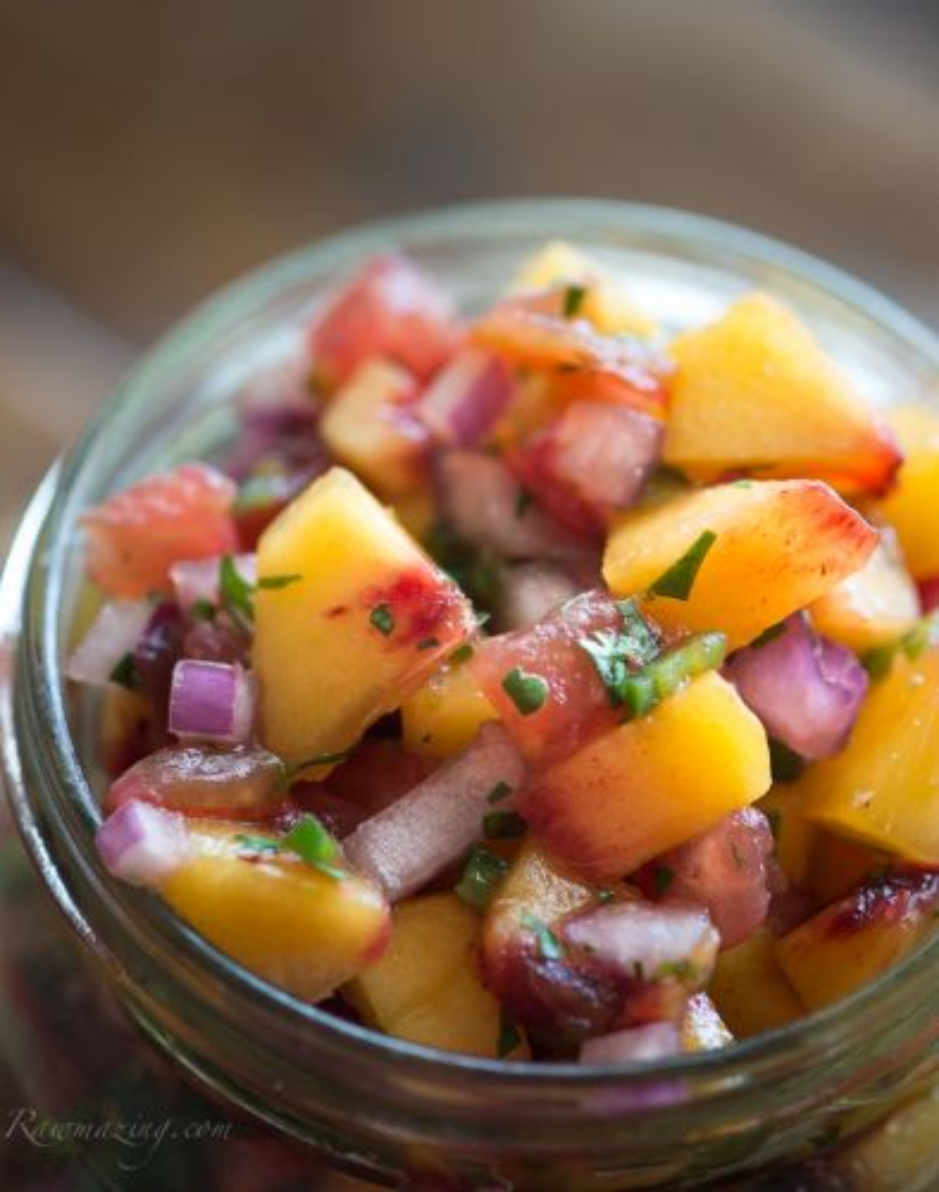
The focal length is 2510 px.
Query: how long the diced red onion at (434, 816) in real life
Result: 15 millimetres
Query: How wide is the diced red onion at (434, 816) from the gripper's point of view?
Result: 6 millimetres
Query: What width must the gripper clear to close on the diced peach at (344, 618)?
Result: 16 millimetres
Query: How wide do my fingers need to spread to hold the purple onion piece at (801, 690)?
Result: 9 millimetres
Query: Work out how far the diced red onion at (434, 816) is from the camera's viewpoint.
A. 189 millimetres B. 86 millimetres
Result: A.
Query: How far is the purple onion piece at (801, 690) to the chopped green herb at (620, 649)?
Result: 17 millimetres
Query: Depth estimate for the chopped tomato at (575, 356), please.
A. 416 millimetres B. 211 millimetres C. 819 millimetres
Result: B.
